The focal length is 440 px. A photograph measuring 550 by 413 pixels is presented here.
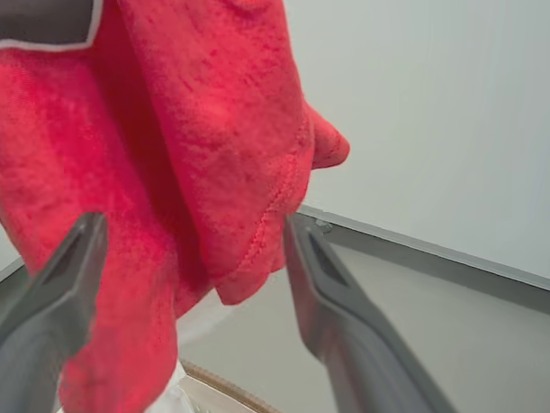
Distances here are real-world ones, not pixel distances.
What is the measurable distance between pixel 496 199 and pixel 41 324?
71.5 cm

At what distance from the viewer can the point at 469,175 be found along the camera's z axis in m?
0.693

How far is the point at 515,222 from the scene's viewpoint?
70.4 cm

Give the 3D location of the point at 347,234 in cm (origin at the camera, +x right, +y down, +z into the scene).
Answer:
(13.5, 5.4, 90.9)

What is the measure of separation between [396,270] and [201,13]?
30.06 inches

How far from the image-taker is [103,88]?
13.6cm

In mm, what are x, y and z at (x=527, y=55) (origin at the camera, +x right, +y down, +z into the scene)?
(297, -182, 589)

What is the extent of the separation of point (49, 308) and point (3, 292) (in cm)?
75.8

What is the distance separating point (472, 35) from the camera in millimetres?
597

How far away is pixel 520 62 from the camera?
596 mm

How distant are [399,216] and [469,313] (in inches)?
7.22

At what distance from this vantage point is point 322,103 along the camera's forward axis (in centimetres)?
71.2

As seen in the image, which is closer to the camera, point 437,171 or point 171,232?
point 171,232

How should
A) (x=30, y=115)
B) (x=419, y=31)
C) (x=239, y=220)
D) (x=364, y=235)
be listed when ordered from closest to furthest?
(x=30, y=115) → (x=239, y=220) → (x=419, y=31) → (x=364, y=235)

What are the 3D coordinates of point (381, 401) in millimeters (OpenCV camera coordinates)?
(15, 28, 69)

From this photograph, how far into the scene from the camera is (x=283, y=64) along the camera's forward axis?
0.517ft

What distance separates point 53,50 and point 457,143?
63.8 centimetres

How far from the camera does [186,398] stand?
1.505 ft

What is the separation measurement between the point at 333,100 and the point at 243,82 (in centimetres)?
57.6

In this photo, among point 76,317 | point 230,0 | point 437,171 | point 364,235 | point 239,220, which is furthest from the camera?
point 364,235

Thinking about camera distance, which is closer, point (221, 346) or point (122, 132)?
point (122, 132)

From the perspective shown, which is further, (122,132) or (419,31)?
(419,31)

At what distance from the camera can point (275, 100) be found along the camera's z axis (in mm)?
160
